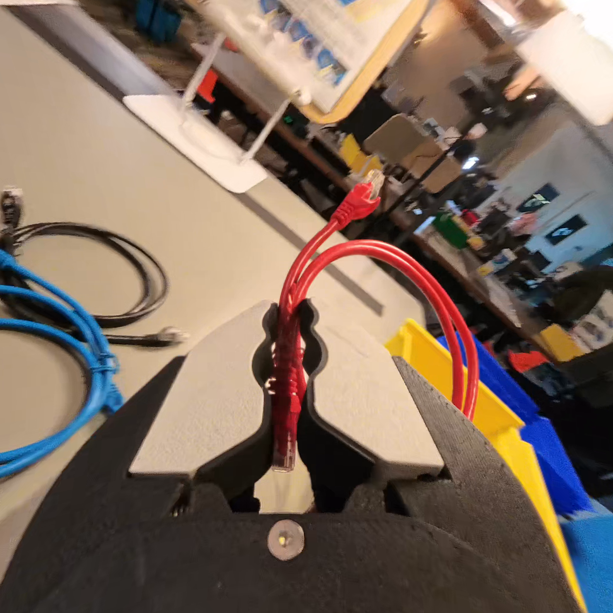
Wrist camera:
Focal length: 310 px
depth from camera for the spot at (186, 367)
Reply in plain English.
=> The camera sees the spot at (186, 367) at a depth of 3.5 inches.
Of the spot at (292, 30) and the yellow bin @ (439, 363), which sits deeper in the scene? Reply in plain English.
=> As for the spot at (292, 30) and the yellow bin @ (439, 363), the farther away is the spot at (292, 30).
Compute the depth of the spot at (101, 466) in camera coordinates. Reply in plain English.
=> The photo places the spot at (101, 466) at a depth of 2.4 inches.
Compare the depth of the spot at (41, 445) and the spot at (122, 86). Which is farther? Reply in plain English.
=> Between the spot at (122, 86) and the spot at (41, 445), the one that lies farther from the camera is the spot at (122, 86).
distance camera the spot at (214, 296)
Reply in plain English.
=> The photo places the spot at (214, 296) at a depth of 14.1 inches.
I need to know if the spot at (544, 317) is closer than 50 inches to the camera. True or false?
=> False.
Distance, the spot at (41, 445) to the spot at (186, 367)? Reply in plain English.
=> The spot at (41, 445) and the spot at (186, 367) are 6.6 inches apart.
